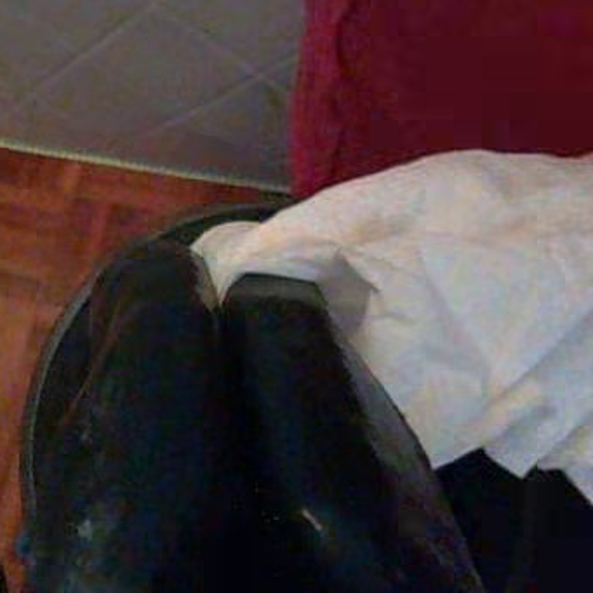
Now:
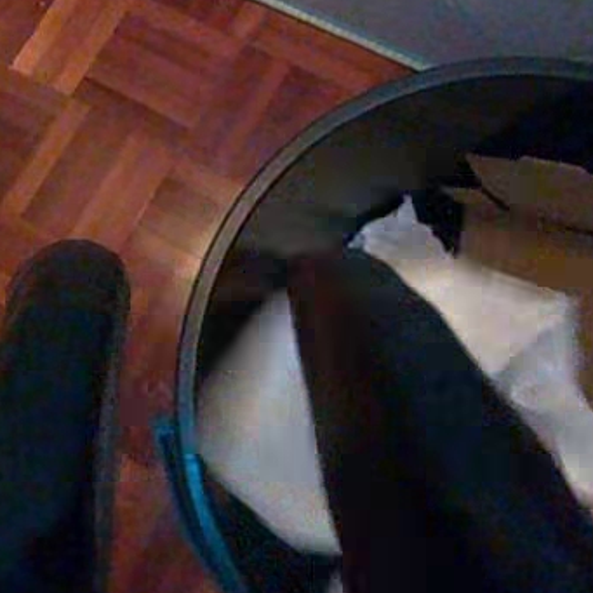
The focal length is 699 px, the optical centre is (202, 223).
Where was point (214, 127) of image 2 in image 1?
[64, 272]
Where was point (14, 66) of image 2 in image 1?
out of view
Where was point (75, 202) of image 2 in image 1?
out of view
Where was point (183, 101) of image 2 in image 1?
[33, 258]
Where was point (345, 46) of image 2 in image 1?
[150, 177]
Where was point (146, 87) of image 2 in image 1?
[1, 254]
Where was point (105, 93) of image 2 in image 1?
out of view
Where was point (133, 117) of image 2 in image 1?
out of view
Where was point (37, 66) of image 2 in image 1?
out of view
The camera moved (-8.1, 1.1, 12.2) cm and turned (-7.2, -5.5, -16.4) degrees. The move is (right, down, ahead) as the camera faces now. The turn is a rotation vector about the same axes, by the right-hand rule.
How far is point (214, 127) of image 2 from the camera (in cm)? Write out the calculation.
Same point in image 1: (64, 272)
Lens distortion: small
With the camera's turn undone = (64, 272) rotated by (7.2, 5.5, 16.4) degrees = (136, 154)
Disparity in x = 136 - 214 = -78 px
Pixels from centre = 136 - 202 = -66 px
Depth = (focal length * move right - pixels from centre * move ahead) / disparity = (699 * (-8.1) - (-66) * 12.2) / (-78) = (-5661.9 - (-805.2)) / (-78) = -4856.7 / (-78) = 62.3 cm
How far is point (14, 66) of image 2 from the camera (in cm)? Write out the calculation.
Same point in image 1: out of view, so can't triangulate
Depth by eye ≈ 66.6 cm
